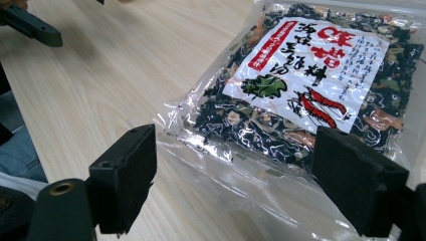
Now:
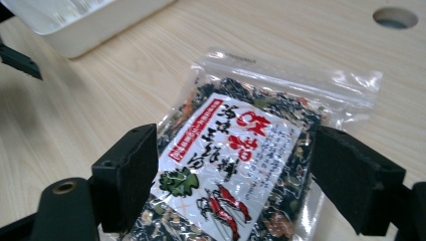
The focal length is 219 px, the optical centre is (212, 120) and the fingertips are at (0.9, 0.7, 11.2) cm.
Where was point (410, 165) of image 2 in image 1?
out of view
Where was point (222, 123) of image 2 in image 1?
[301, 37]
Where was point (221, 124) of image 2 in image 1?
[300, 38]
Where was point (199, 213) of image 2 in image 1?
[291, 111]
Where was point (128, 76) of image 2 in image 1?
[185, 12]
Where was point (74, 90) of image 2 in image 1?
[130, 26]
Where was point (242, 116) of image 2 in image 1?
[323, 31]
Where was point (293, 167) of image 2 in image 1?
[389, 72]
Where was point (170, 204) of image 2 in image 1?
[258, 104]
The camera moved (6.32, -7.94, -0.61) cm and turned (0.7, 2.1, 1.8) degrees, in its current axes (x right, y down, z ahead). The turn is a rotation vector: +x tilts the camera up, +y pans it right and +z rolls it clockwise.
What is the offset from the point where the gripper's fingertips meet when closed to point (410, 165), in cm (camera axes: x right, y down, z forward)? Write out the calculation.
Match in image 1: out of view, so can't triangulate
Depth ≈ 18.0 cm
Right of the camera ≈ 16.4 cm
Down from the camera ≈ 3.8 cm
Offset = (right, down, depth) - fingertips = (16.4, 3.8, 18.0) - (0.9, 0.7, 11.2) = (15.5, 3.1, 6.8) cm
Between the fingers? no
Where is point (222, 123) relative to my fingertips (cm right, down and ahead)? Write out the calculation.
Match in image 1: (301, 37)
Lens distortion: small
With the camera's turn undone = (301, 37) rotated by (-0.7, -2.1, -1.8) degrees = (289, 39)
Parallax in y = 39 - 123 = -84 px
Pixels from centre = 39 - 120 = -81 px
Depth = (focal length · move down - pixels from centre · move ahead) / parallax = (219 · (-7.94) - (-81) · (-0.61)) / (-84) = (-1738.86 - 49.41) / (-84) = -1788.27 / (-84) = 21.3 cm
Right of the camera = (x - centre x) · depth / focal length = (222 - 212) · 21.3 / 219 = 1.0 cm
Down from the camera = (y - centre y) · depth / focal length = (123 - 120) · 21.3 / 219 = 0.3 cm
Offset = (right, down, depth) - fingertips = (1.0, 0.3, 21.3) - (0.9, 0.7, 11.2) = (0.1, -0.4, 10.1) cm
Between the fingers? no
